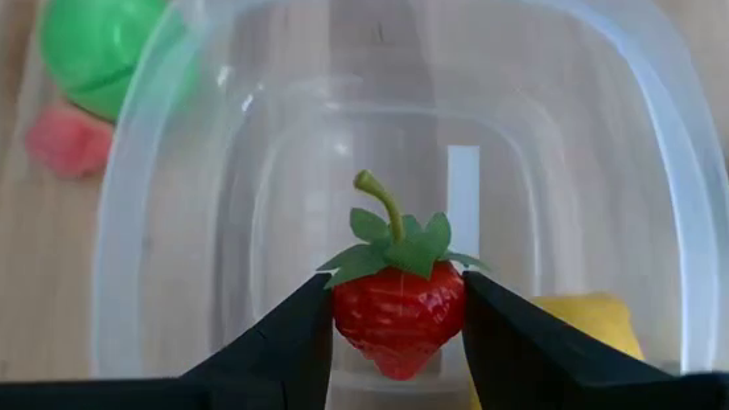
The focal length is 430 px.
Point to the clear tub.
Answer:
(419,177)

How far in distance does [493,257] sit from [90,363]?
0.499ft

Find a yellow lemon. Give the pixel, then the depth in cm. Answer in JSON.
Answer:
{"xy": [598, 322], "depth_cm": 11.2}

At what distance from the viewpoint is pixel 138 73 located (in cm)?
14.2

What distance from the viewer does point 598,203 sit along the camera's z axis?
0.169 m

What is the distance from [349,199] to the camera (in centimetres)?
16.8

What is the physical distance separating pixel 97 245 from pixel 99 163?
1.24 inches

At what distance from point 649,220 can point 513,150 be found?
5.8 centimetres

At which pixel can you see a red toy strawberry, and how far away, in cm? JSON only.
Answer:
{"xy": [395, 303], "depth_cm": 9.1}

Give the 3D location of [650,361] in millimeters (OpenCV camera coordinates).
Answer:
(102, 56, 151)

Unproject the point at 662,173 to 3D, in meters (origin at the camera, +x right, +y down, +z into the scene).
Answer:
(0.120, -0.012, 0.173)

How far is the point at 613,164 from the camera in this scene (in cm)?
17.4

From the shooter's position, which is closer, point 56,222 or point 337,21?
point 56,222

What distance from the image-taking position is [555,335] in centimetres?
7.1

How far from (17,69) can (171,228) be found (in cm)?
10.4

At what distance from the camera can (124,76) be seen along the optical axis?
141mm

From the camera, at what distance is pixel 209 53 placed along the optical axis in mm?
188

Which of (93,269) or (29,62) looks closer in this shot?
(93,269)

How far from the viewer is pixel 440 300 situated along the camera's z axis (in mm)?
92
